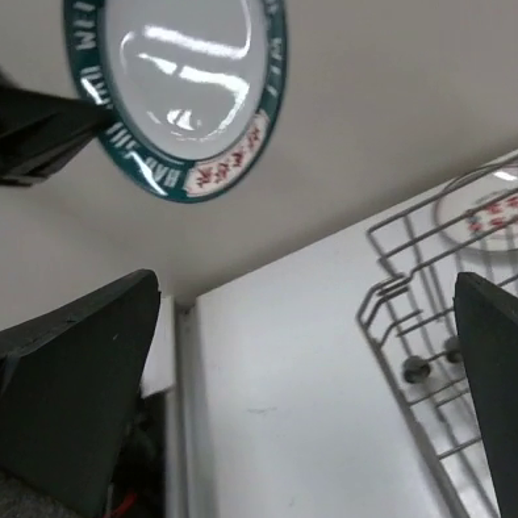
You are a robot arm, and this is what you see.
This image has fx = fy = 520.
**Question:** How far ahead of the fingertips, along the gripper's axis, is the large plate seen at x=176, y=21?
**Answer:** Around 23.0cm forward.

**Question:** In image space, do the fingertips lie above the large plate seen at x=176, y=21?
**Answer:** No.

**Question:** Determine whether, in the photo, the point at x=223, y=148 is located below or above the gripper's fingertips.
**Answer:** The point at x=223, y=148 appears above the gripper's fingertips in the photo.

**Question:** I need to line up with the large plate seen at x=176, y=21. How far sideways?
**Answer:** It's 9.2cm to the left.

